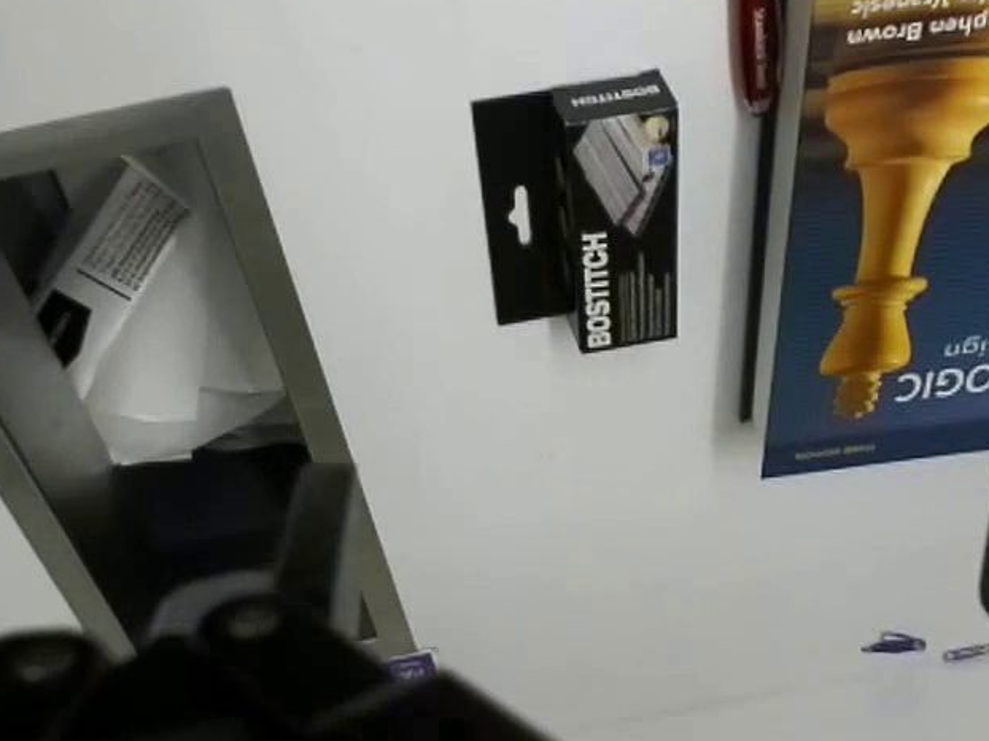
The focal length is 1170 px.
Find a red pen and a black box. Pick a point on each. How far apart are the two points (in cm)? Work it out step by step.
Red pen: at (752, 29), depth ≈ 43.0 cm
Black box: at (576, 145), depth ≈ 43.2 cm
Offset in the image plane ≈ 7.7 cm
Depth offset = 43.2 − 43.0 = 0.2 cm
Straight-line distance = √(offset in the image plane² + depth offset²) = √(7.7² + 0.2²) = 7.7 cm
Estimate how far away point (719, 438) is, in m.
0.572
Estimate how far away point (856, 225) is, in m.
0.450
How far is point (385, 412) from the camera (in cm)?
53.6
